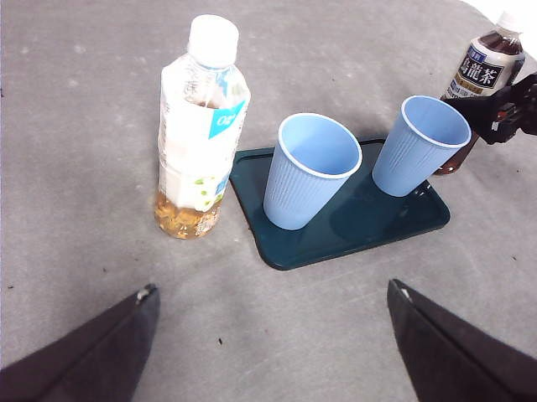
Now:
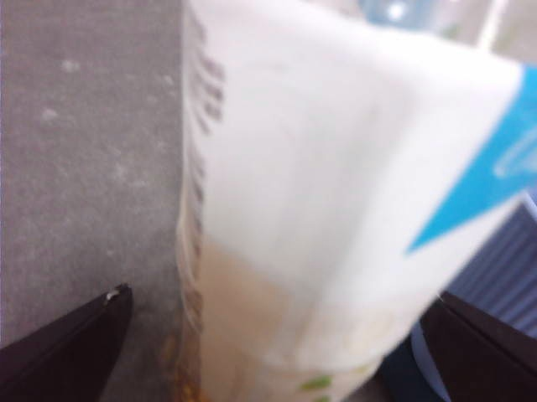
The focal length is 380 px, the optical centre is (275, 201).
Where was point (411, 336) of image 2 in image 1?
[264, 200]
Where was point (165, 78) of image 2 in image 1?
[140, 57]
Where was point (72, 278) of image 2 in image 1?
[103, 170]
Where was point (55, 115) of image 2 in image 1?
[76, 82]
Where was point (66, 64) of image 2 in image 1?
[76, 46]
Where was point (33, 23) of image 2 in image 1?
[47, 12]
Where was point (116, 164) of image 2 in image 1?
[116, 114]
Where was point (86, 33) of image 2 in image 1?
[84, 22]
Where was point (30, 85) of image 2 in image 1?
[57, 62]
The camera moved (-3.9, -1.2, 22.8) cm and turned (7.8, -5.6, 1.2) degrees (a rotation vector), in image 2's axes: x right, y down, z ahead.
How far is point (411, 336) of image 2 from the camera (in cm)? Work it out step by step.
Same point in image 1: (264, 200)
Lens distortion: small
Without the rotation = (264, 200) rotated by (-7.8, 5.6, -1.2) degrees = (302, 252)
Parallax in x = 302 - 411 = -109 px
Pixels from centre = 302 - 275 = 27 px
Depth = (focal length * move right - pixels from centre * move ahead) / parallax = (380 * (-3.9) - 27 * 22.8) / (-109) = (-1482 - 615.6) / (-109) = -2097.6 / (-109) = 19.2 cm
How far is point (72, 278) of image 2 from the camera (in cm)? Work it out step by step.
Same point in image 1: (103, 170)
Lens distortion: small
Without the rotation = (103, 170) rotated by (-7.8, 5.6, -1.2) degrees = (146, 225)
Parallax in x = 146 - 72 = 74 px
Pixels from centre = 146 - 275 = -129 px
Depth = (focal length * move right - pixels from centre * move ahead) / parallax = (380 * (-3.9) - (-129) * 22.8) / 74 = (-1482 - (-2941.2)) / 74 = 1459.2 / 74 = 19.7 cm
